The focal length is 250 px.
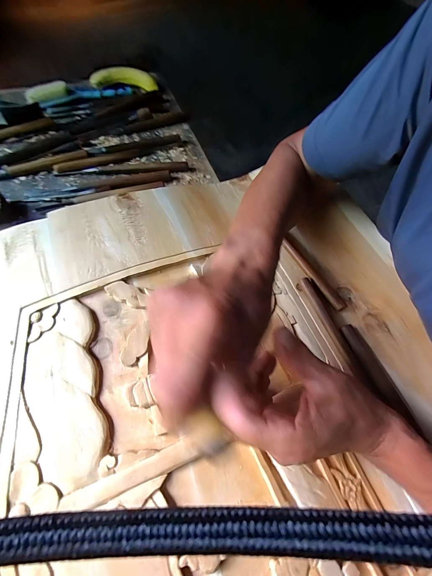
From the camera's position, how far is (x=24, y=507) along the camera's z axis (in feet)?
0.708

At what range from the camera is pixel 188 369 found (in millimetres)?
126

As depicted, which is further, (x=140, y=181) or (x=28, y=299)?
(x=140, y=181)

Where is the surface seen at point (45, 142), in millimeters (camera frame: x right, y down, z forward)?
(-350, -299, 511)

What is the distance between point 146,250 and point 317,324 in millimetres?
256

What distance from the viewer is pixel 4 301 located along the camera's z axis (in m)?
0.293

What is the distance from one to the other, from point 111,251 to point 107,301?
0.224 ft

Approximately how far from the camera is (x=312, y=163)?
0.311m

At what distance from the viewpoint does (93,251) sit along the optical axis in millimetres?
324

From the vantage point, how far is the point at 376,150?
0.258m

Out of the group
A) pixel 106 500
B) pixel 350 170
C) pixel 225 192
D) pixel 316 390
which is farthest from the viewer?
pixel 225 192

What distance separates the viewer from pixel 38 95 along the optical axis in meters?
0.552

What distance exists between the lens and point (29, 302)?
293mm

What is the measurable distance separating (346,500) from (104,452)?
242 mm

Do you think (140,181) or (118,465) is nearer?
(118,465)

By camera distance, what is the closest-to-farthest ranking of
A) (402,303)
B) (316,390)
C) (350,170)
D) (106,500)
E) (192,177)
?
(316,390) → (106,500) → (350,170) → (402,303) → (192,177)

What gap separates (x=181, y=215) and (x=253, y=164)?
99.3 centimetres

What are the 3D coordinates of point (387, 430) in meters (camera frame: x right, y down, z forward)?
(0.139, 0.116, 0.202)

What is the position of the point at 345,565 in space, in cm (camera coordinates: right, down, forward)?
(11.5, 24.7, 22.2)

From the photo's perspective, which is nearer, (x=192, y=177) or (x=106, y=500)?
(x=106, y=500)

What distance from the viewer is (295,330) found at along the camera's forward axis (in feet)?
1.116

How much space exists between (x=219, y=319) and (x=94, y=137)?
583 millimetres

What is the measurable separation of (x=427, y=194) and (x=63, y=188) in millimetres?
548
